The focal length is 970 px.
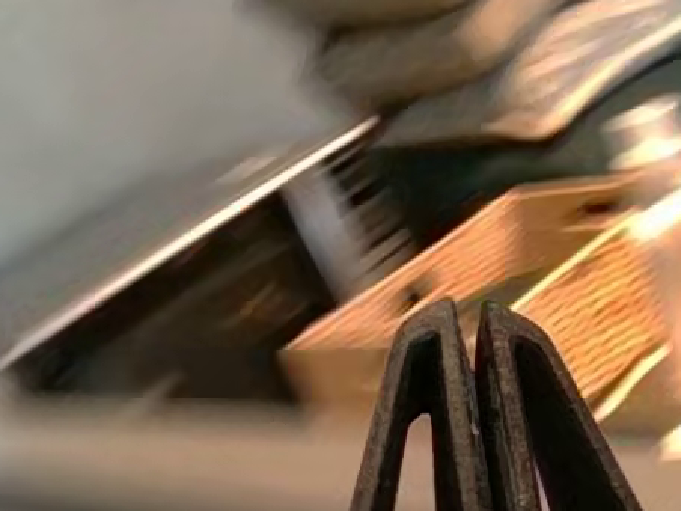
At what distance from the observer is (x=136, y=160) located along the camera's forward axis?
1574mm

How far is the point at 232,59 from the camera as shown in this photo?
1.710 metres

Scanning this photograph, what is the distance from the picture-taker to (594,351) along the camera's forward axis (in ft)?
3.147

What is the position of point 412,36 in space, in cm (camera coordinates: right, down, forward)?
(11.1, -33.9, 157.6)

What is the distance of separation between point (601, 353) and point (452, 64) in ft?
2.285

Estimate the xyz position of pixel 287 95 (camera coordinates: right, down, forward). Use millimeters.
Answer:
(-97, -278, 1777)

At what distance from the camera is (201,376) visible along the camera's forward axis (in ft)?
3.425

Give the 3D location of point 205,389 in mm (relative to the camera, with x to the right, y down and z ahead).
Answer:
(-147, 146, 1047)

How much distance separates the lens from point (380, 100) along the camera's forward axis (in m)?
1.649

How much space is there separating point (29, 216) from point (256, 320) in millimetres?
532

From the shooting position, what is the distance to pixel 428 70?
156.0 centimetres

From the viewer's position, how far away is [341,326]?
3.544 ft

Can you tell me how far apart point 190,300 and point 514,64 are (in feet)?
2.560

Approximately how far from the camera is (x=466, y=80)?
1.550 meters

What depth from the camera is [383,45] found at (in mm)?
1614
